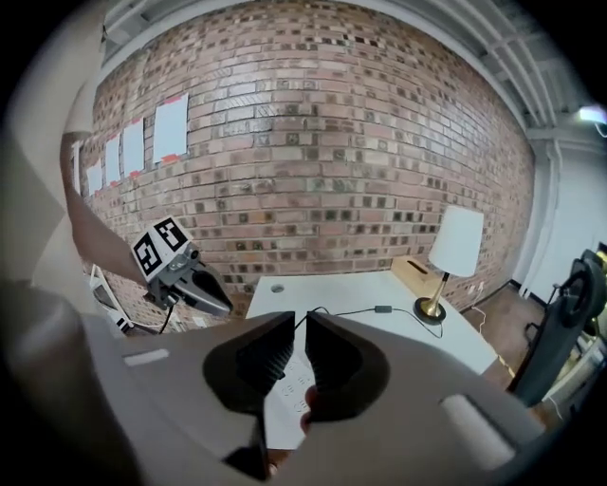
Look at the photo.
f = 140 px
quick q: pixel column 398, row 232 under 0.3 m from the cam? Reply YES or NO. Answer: NO
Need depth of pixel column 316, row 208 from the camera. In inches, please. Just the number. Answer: 22.2
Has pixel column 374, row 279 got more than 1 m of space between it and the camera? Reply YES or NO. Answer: NO
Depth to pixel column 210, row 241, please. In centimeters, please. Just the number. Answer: 58.7
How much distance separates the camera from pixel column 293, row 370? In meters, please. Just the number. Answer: 0.271
